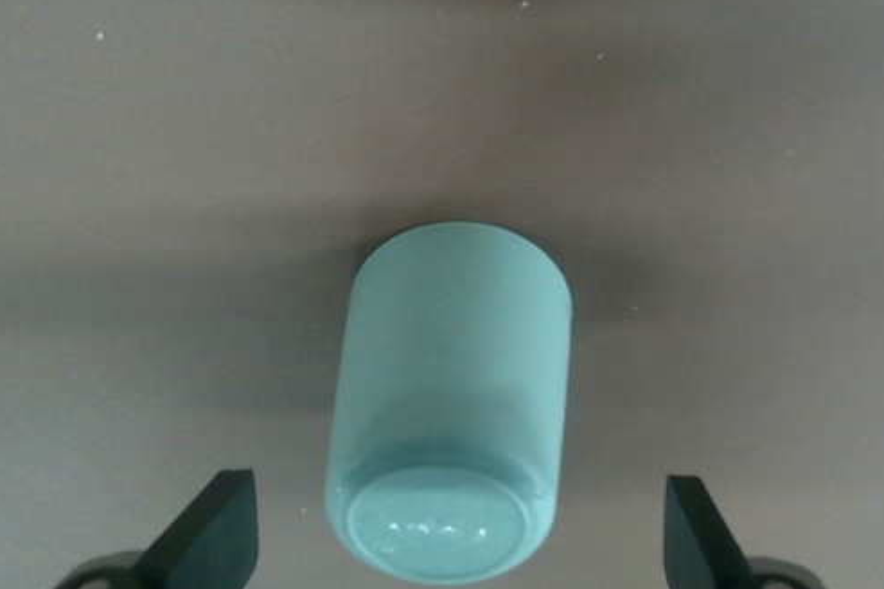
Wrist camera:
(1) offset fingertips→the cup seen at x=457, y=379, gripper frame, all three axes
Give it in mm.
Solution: 3 mm left, 24 mm up and 10 mm forward
